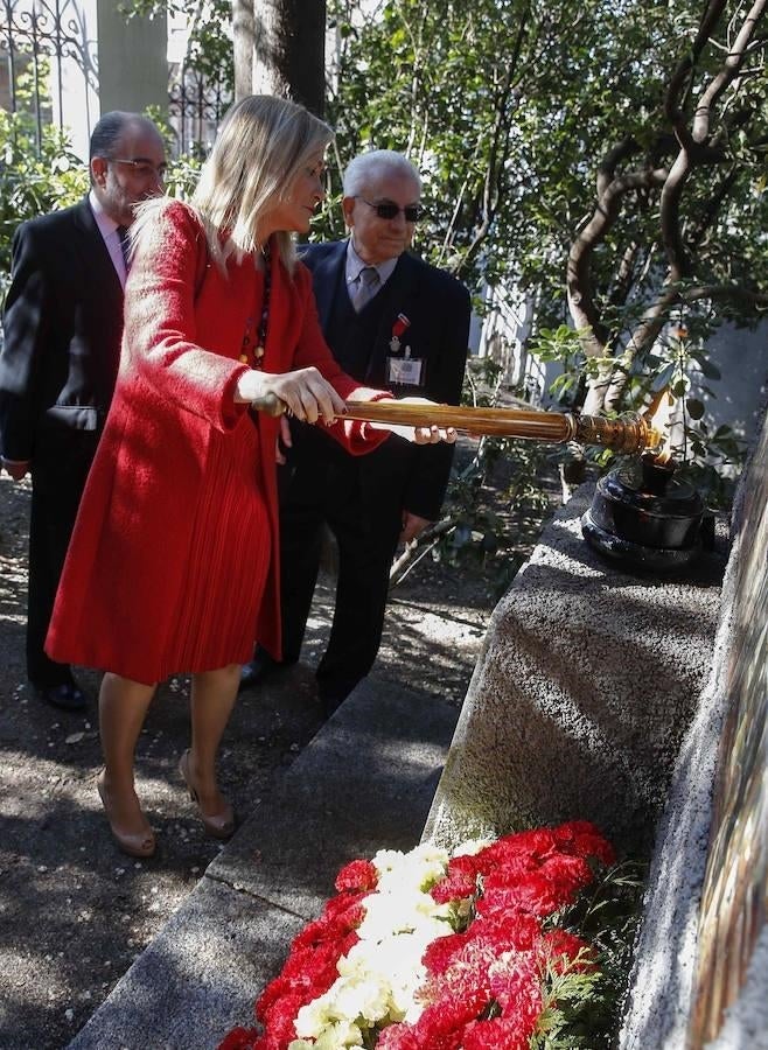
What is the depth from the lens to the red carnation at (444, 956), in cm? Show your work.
Opposite edges: (465, 934), (433, 976)
True size parallel to the image plane ~ 9.5 cm
Size in pixels = sqrt((465 - 433)**2 + (976 - 934)**2) = 53 px
Focal length ~ 960 px
Distance from the camera = focal length * true size / size in pixels = 960 * 9.5 / 53 = 172.1 cm
